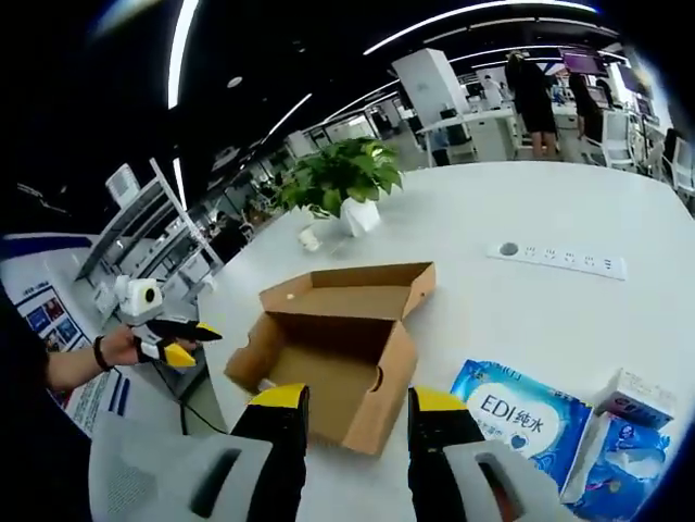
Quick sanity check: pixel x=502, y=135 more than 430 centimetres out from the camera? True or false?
False
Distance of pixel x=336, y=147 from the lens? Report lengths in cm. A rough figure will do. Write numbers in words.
Fifty-three centimetres
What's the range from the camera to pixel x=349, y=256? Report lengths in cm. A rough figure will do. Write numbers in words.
Sixty-four centimetres
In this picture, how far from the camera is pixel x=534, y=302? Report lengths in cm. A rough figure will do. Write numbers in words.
Twenty-seven centimetres
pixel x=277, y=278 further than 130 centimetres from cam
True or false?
False
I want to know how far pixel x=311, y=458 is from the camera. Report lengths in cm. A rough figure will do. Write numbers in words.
Twenty-five centimetres
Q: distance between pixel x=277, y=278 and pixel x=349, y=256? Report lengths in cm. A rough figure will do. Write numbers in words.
Twenty-nine centimetres
